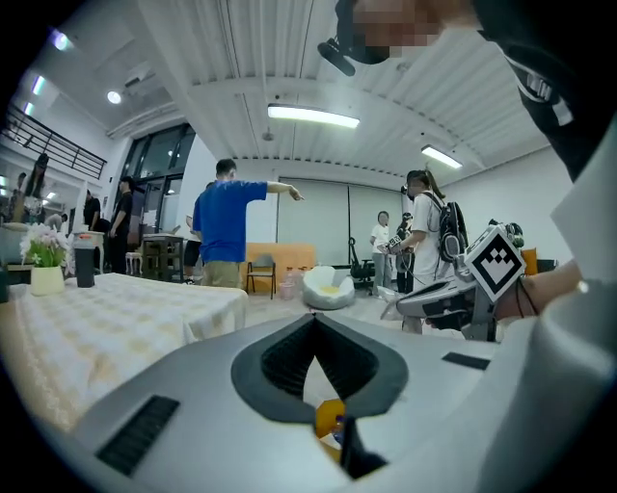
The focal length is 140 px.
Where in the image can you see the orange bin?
[330, 416]

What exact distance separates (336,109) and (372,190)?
94.89 inches

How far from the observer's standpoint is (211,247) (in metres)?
0.983

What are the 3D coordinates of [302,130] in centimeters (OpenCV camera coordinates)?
(-14.3, -187.1, 212.2)

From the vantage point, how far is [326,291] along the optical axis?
209.8 centimetres

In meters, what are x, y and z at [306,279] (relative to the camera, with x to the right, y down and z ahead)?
(-0.071, 0.606, 2.202)

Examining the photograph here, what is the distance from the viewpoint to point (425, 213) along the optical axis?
83.8 centimetres

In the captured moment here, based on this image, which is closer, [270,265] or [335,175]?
[270,265]

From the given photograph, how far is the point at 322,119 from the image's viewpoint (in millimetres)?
1546

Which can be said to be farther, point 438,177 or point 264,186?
point 438,177

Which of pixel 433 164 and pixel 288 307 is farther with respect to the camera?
pixel 433 164

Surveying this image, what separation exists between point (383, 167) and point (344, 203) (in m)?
1.337

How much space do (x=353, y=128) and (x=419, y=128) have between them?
1095 mm

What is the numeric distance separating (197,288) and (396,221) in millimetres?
4344

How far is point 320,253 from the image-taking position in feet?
10.918

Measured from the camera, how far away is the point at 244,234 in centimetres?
110.6

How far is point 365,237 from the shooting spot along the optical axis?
3.516 metres

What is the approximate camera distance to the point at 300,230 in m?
3.279
